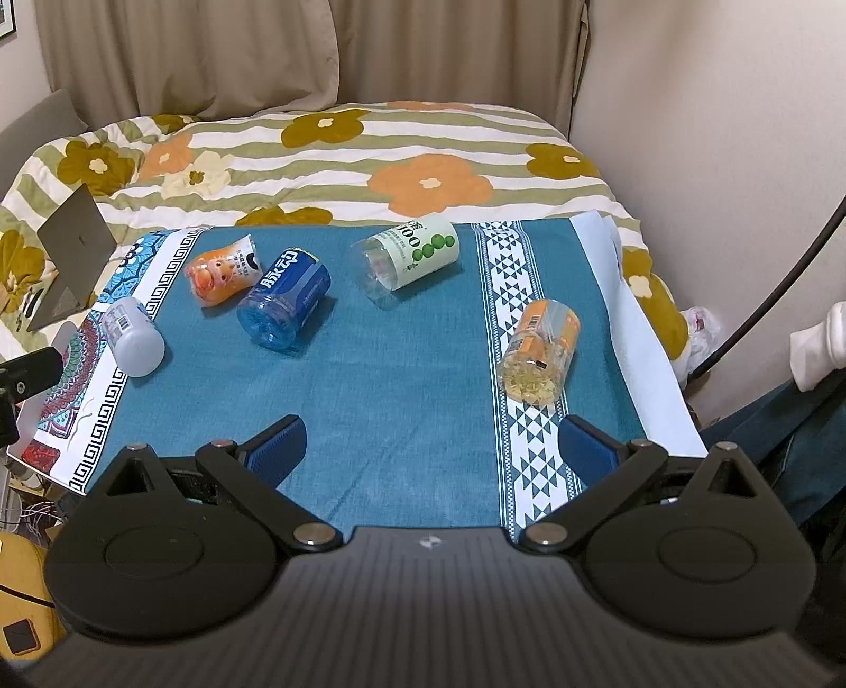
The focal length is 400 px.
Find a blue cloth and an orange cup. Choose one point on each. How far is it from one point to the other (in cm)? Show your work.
Blue cloth: at (397, 381), depth ≈ 35.7 cm
Orange cup: at (540, 352), depth ≈ 31.1 cm
Difference across the image ≈ 12.2 cm
Depth difference = 35.7 − 31.1 = 4.6 cm
Distance = √(difference across the image² + depth difference²) = √(12.2² + 4.6²) = 13.0 cm
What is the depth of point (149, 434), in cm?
30.4
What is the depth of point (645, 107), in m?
0.837
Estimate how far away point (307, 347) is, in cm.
37.6
